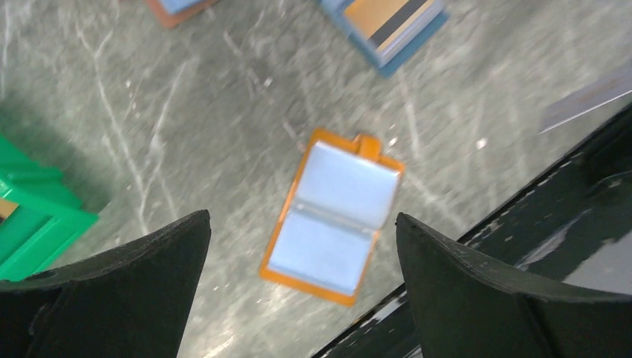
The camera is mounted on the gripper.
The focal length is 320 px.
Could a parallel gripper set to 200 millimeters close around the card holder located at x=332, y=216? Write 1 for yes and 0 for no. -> 1
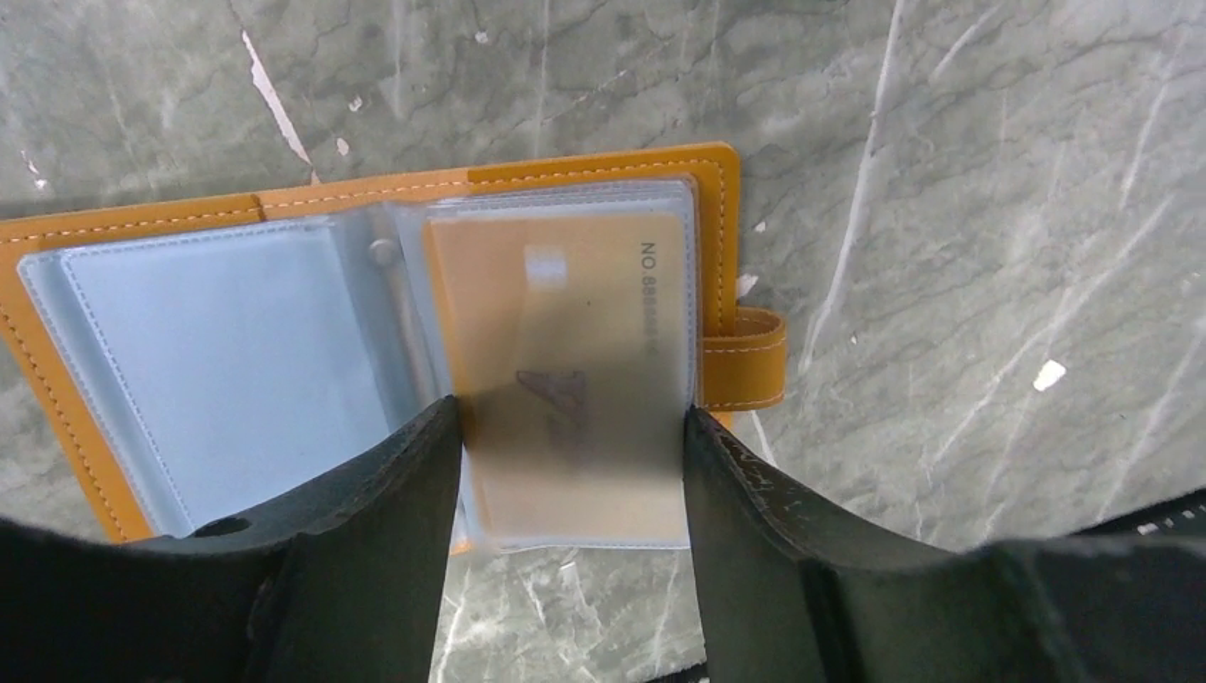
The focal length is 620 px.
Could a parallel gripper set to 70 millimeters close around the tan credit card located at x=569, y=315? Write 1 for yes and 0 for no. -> 1
